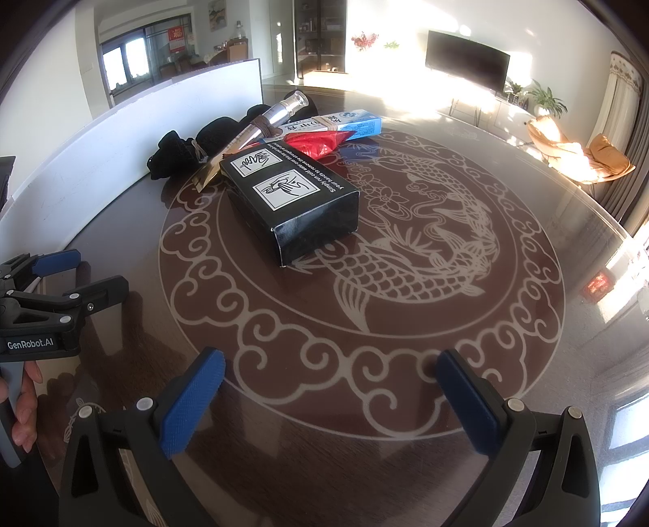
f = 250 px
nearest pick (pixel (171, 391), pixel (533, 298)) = pixel (171, 391)
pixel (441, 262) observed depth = 16 centimeters
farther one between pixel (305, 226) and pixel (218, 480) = pixel (305, 226)
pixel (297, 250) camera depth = 15 centimeters
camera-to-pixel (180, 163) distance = 20 centimeters
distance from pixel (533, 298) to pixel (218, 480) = 23 centimeters
